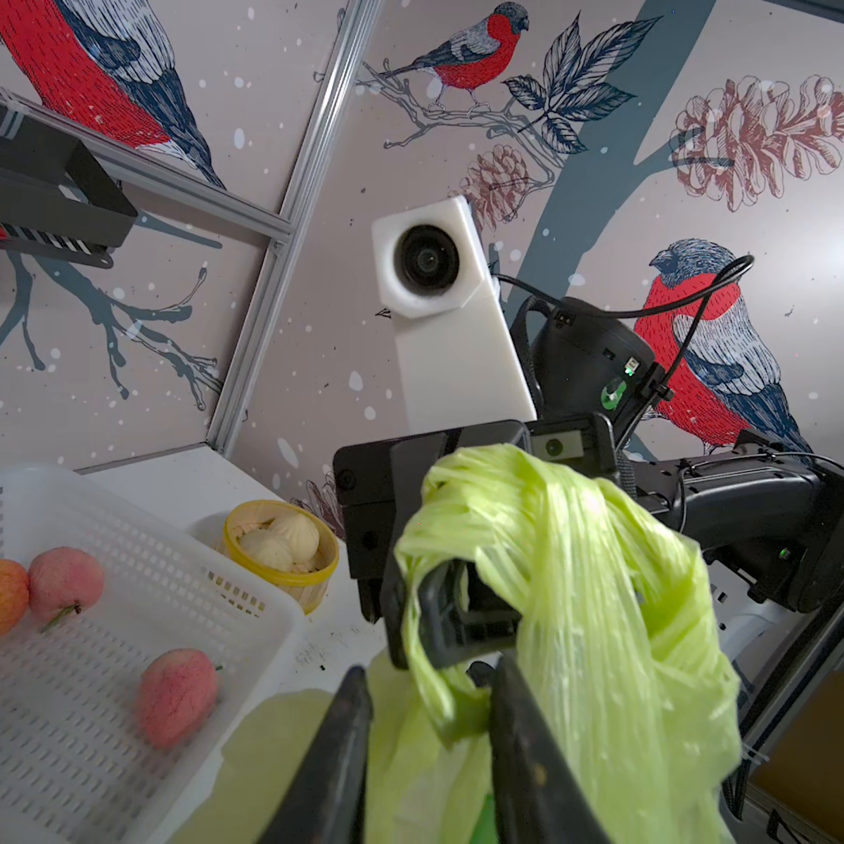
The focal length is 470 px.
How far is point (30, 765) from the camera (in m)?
0.365
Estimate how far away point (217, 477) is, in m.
0.834
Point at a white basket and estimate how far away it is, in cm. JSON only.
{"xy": [16, 710], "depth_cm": 39.3}
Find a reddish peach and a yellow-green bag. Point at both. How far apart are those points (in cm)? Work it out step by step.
Reddish peach: pixel (63, 572), depth ≈ 45.3 cm
Yellow-green bag: pixel (631, 678), depth ≈ 9.7 cm
Offset across the image ≈ 39.7 cm
Depth offset = 45.3 - 9.7 = 35.6 cm
Total distance = √(offset across the image² + depth offset²) = √(39.7² + 35.6²) = 53.3 cm
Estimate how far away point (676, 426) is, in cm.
71.2
